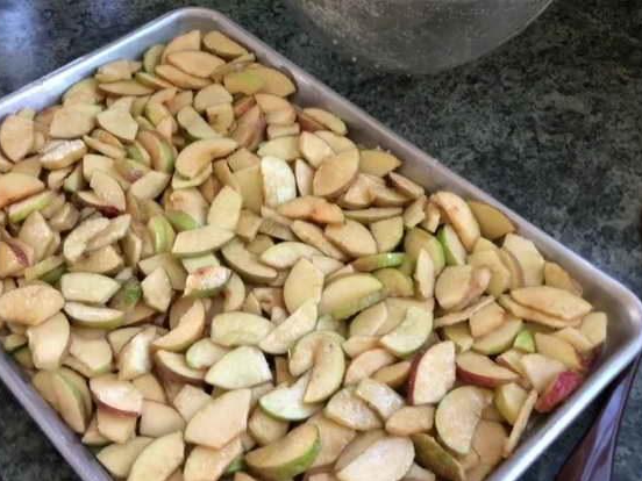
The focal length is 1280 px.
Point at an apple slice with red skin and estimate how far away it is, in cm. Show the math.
Position in the image: (482, 371)
Edges: (456, 363), (515, 380)
Size in pixels = √((515 - 456)² + (380 - 363)²) = 61 px
Real size ≈ 4.0 cm
Distance from the camera = focal length × real size / size in pixels = 1280 × 4.0 / 61 = 83.9 cm
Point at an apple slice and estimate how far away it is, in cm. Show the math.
Position in the image: (553, 301)
Edges: (511, 292), (591, 310)
Size in pixels = √((591 - 511)² + (310 - 292)²) = 82 px
Real size ≈ 5.5 cm
Distance from the camera = focal length × real size / size in pixels = 1280 × 5.5 / 82 = 85.9 cm
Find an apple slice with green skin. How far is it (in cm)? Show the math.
Position in the image: (286, 454)
Edges: (252, 471), (319, 438)
Size in pixels = √((319 - 252)² + (471 - 438)²) = 75 px
Real size ≈ 4.5 cm
Distance from the camera = focal length × real size / size in pixels = 1280 × 4.5 / 75 = 76.8 cm
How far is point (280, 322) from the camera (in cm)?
86.4
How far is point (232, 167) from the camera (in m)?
0.966
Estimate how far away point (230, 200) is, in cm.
92.7
